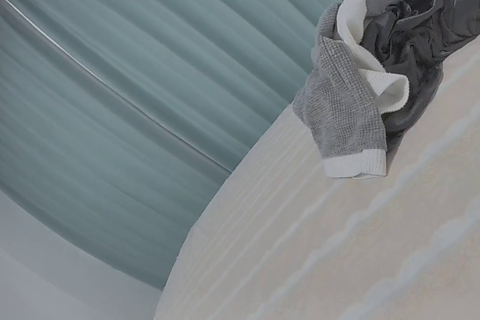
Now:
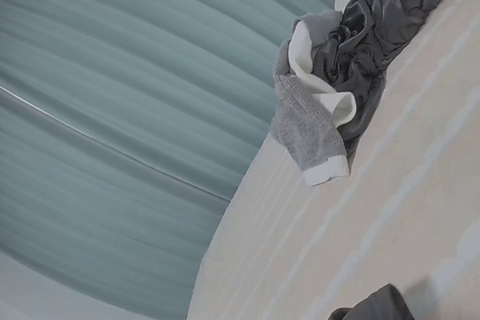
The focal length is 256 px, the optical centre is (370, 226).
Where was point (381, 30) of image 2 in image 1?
[448, 16]
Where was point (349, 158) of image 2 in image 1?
[389, 155]
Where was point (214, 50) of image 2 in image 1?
[244, 13]
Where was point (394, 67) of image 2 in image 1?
[455, 61]
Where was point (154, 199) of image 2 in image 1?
[153, 156]
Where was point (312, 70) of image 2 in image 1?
[362, 41]
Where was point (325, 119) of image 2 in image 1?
[370, 102]
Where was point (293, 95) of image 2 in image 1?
[335, 64]
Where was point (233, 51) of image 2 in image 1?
[264, 19]
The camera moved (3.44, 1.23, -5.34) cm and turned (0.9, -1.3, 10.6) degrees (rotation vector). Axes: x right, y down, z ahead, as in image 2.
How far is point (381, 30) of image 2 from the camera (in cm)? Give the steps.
In image 1: (448, 16)
Lens distortion: too large to triangulate
Depth ~ 28.7 cm
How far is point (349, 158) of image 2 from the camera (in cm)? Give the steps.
In image 1: (389, 155)
Lens distortion: small
Without the rotation = (389, 155) rotated by (-0.9, 1.3, -10.6) degrees = (382, 156)
Parallax in x = 382 - 349 = 33 px
Pixels from centre = 382 - 370 = 12 px
Depth = (focal length * move right - pixels from centre * move ahead) / parallax = (256 * 3.44 - 12 * (-5.34)) / 33 = (880.64 - (-64.08)) / 33 = 944.72 / 33 = 28.6 cm
